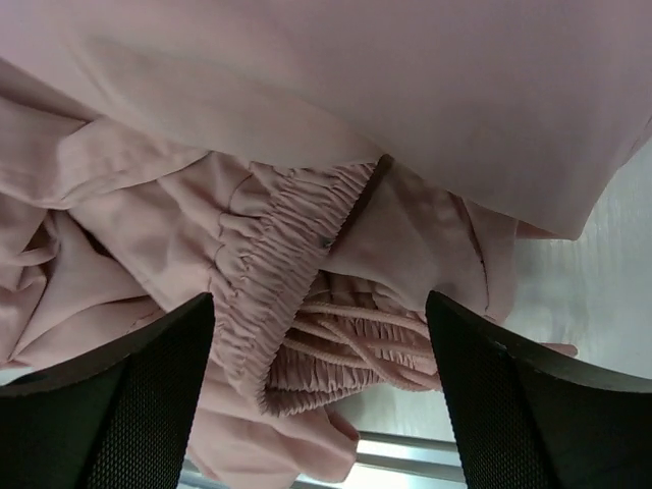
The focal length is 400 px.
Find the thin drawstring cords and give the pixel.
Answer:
(363, 352)

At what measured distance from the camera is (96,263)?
236 millimetres

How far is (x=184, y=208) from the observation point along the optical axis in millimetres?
183

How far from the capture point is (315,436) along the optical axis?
0.192m

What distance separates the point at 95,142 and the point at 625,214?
0.772ft

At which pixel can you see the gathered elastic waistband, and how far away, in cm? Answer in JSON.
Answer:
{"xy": [285, 245], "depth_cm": 15.9}

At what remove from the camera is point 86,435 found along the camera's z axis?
70mm

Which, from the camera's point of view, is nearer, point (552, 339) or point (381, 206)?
point (381, 206)

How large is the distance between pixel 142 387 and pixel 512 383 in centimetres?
8.2

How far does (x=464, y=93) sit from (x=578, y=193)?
0.057m

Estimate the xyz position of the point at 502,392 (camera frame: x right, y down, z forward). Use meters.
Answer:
(0.040, 0.033, 0.088)

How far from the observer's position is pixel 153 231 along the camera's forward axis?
0.205 meters

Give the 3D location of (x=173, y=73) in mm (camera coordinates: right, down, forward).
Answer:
(-52, -59, 135)

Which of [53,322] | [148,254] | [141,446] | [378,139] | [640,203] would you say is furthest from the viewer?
[53,322]

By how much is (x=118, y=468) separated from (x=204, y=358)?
5.6 centimetres

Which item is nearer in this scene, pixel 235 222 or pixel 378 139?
pixel 378 139

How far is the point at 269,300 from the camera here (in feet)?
0.527

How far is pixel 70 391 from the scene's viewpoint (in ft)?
0.219

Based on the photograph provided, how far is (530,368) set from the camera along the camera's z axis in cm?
7.9
